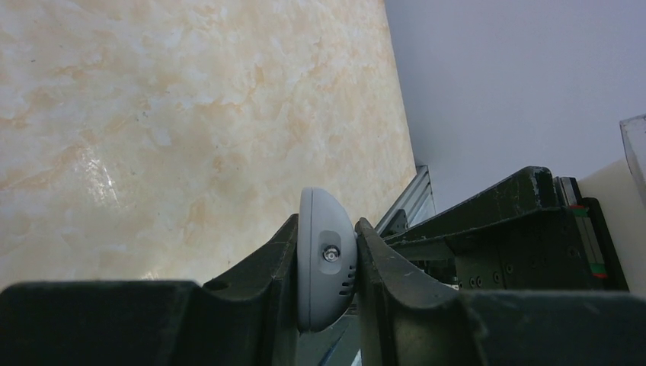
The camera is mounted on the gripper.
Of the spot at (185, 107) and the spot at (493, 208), the spot at (493, 208) is higher.
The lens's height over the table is 0.25 m.
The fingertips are 0.16 m off the table.
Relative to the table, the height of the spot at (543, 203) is 0.25 m.
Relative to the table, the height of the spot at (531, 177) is 0.24 m.
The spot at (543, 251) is 0.25 m above the table.
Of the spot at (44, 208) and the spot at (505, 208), the spot at (505, 208) is higher.
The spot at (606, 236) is 0.27 m above the table.
